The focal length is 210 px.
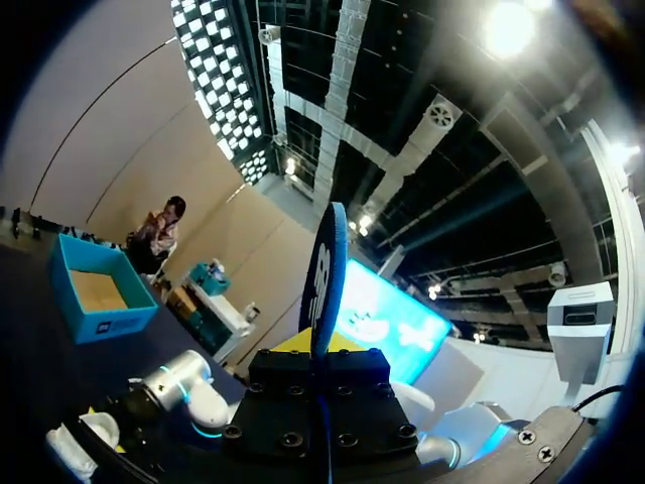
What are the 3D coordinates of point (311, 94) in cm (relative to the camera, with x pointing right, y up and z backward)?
(-23.9, 423.2, -481.0)

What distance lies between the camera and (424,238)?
637.8cm

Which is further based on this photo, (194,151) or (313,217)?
(313,217)

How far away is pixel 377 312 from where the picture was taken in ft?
4.950

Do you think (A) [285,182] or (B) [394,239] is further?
(A) [285,182]

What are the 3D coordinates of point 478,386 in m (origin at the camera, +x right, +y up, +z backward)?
(1.866, -1.653, -1.581)

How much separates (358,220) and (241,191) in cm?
587.9

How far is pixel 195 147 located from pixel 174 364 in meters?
2.255

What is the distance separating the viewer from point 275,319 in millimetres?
2076

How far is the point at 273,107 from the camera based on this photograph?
5.955 metres

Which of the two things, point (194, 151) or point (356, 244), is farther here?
point (356, 244)

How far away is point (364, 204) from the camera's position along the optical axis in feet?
23.635

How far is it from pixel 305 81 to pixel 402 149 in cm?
322.3

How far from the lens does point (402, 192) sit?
5890 mm

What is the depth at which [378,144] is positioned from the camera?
5.033 metres

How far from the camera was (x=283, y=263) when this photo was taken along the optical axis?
2.293 metres

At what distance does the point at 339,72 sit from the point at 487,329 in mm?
10095
